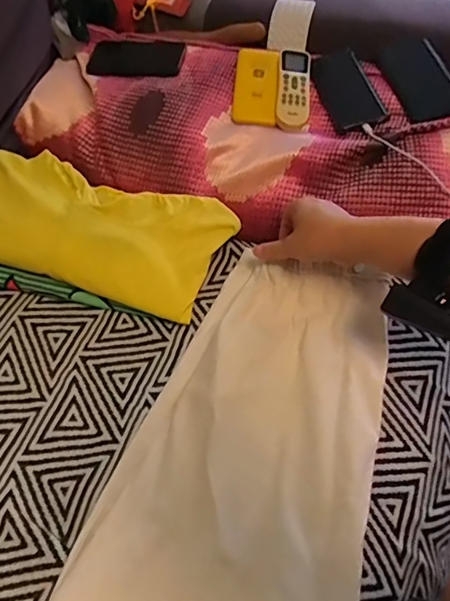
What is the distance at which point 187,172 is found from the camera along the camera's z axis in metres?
0.715

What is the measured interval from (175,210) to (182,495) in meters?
0.362

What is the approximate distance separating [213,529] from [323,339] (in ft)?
0.807

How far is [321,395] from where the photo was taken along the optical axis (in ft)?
1.785

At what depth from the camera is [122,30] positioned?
88.5 cm

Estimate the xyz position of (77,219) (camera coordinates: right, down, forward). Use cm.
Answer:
(-19.2, -10.6, 63.5)

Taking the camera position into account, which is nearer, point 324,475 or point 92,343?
point 324,475

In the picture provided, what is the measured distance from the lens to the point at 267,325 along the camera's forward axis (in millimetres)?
581

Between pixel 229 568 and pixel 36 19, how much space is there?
80.8cm

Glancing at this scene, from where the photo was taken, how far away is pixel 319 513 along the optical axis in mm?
467

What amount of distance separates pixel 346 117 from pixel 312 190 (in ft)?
0.687

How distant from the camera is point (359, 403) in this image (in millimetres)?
544

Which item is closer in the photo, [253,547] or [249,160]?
[253,547]

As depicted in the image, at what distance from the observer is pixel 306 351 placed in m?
0.574

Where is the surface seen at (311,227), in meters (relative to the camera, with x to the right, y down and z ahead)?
(0.095, -0.080, 0.541)

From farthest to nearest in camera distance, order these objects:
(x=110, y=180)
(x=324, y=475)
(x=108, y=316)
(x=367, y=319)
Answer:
(x=110, y=180) → (x=108, y=316) → (x=367, y=319) → (x=324, y=475)

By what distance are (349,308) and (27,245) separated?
0.419 m

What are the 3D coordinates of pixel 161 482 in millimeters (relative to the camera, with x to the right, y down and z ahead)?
(-64, 185, 491)

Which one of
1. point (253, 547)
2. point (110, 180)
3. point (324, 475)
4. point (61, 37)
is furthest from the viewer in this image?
point (61, 37)

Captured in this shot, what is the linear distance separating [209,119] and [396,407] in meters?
0.489

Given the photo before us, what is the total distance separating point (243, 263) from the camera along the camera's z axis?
66.2 centimetres

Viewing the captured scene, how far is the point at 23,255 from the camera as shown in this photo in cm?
63.9
